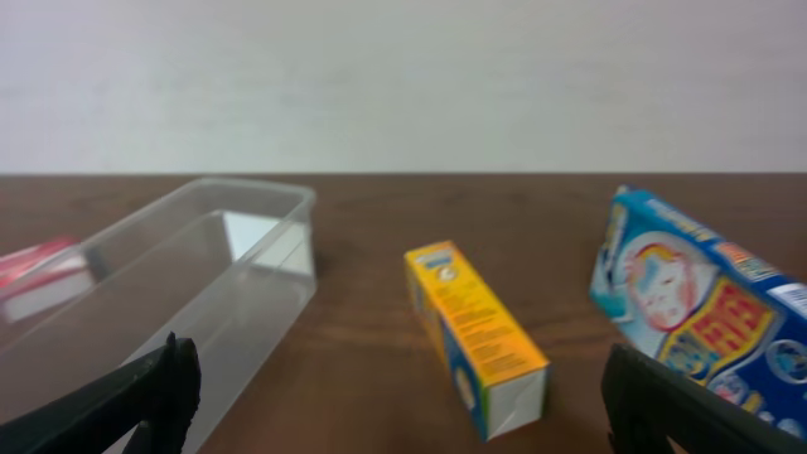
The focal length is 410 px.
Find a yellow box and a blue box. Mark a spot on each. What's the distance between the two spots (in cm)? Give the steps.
Yellow box: at (497, 365), depth ≈ 23.6 cm
Blue box: at (704, 307), depth ≈ 25.2 cm
Gap across the image ≈ 13.6 cm
Depth gap = 25.2 - 23.6 = 1.6 cm
Straight-line distance = sqrt(gap across the image^2 + depth gap^2) = sqrt(13.6^2 + 1.6^2) = 13.7 cm
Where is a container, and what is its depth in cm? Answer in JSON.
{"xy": [203, 262], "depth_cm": 39.0}
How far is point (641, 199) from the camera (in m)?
0.306
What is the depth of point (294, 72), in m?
0.556
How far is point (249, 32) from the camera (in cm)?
53.5
